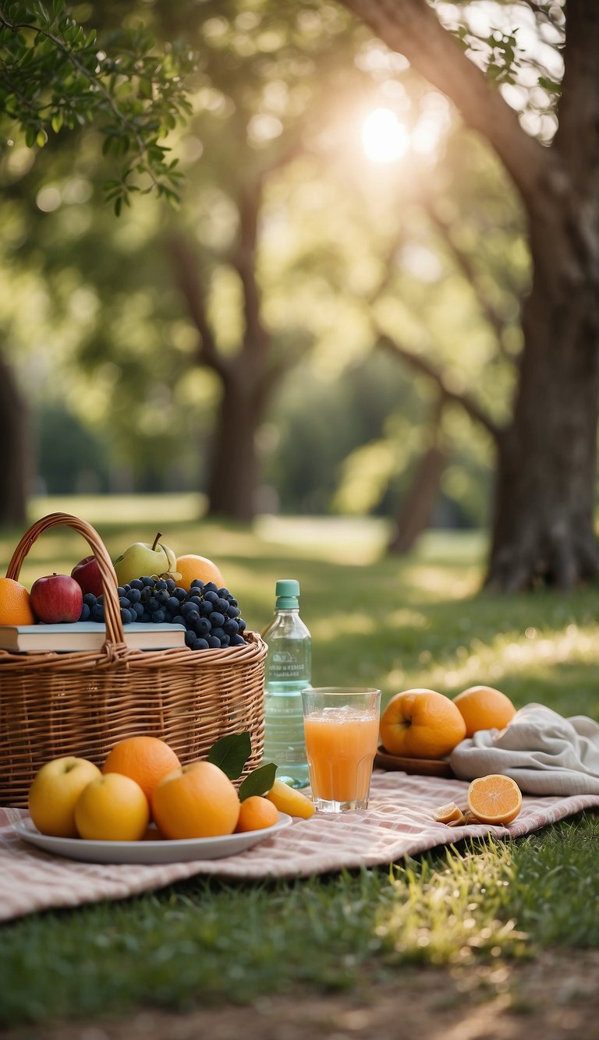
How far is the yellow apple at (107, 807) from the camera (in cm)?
258.4
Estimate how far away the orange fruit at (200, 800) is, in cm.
260.0
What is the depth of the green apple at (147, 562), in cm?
330.9
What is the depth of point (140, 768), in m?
2.721
